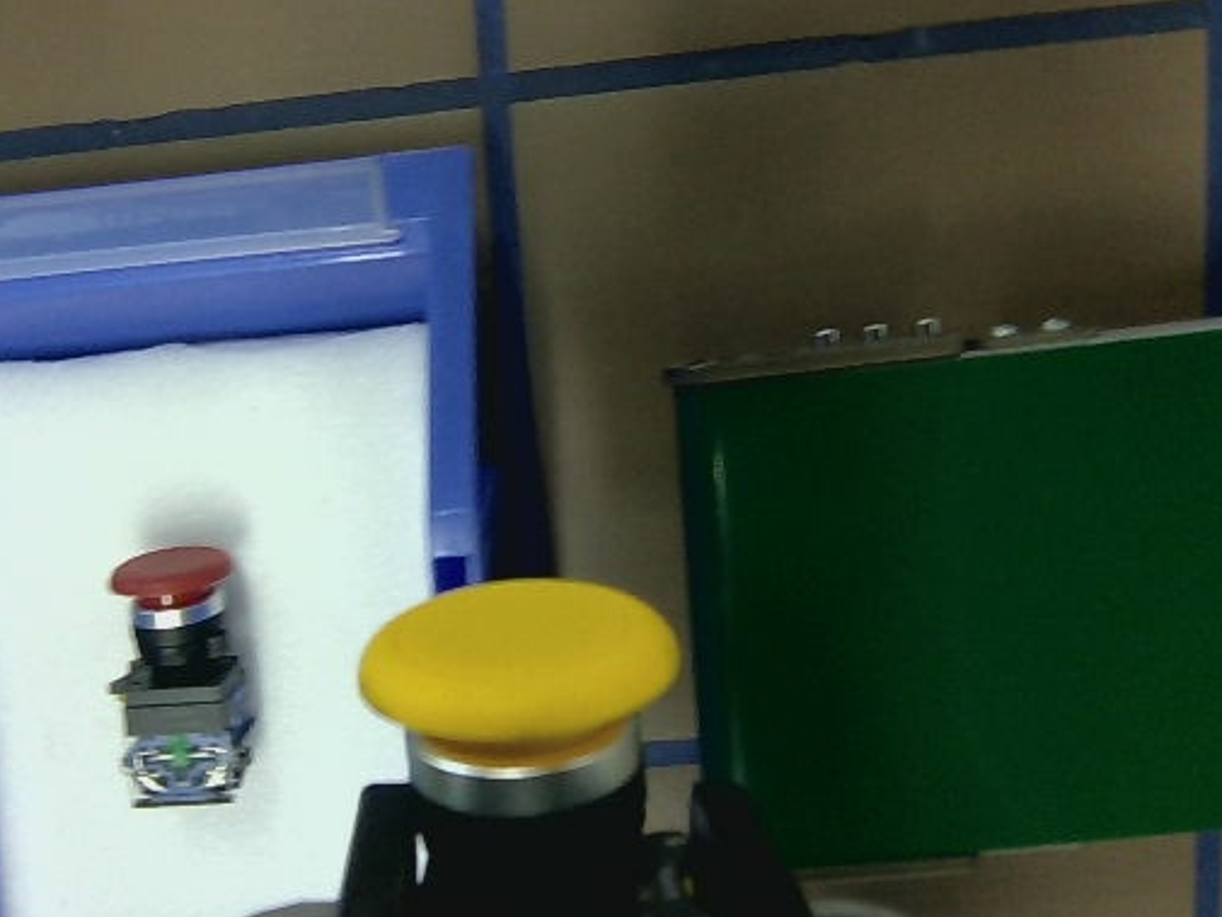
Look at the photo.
Query: If the two objects switched spots, which would shift right in the camera's view, the red button at column 168, row 579 or the yellow button at column 494, row 668?
A: the yellow button B: the red button
Result: B: the red button
Query: Suppose a sound pulse were emitted from the camera. Which would it hit sooner, the yellow button at column 494, row 668 or the red button at column 168, row 579?
A: the yellow button B: the red button
Result: A: the yellow button
Query: If a background remover erased everything farther away than the nearer of the yellow button at column 494, row 668 and the red button at column 168, row 579, would the yellow button at column 494, row 668 survive?
A: no B: yes
Result: B: yes
Query: If things can only be pushed rightward in the camera's view, which of the red button at column 168, row 579 or the yellow button at column 494, row 668 should be pushed to widen the gap between them?
A: the yellow button B: the red button
Result: A: the yellow button
